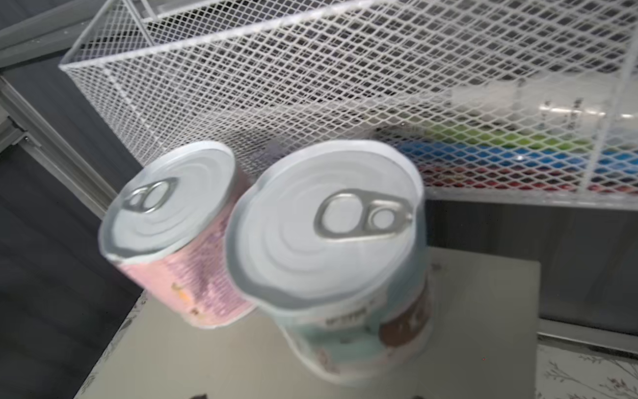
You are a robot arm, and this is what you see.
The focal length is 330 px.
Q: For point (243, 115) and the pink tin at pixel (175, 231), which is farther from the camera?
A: point (243, 115)
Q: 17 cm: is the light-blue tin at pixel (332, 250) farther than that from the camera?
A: no
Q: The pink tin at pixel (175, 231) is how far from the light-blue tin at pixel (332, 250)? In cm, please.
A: 7.6
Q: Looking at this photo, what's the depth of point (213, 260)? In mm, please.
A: 152
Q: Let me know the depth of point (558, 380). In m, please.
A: 0.399
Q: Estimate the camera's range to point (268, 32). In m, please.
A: 0.157
